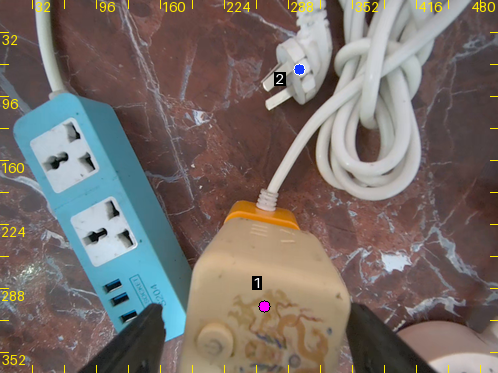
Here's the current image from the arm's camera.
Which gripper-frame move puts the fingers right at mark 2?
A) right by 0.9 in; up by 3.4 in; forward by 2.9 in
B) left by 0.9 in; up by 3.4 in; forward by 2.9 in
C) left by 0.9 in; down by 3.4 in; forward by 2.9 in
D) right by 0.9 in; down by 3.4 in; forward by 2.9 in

A

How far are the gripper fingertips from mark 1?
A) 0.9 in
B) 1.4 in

A

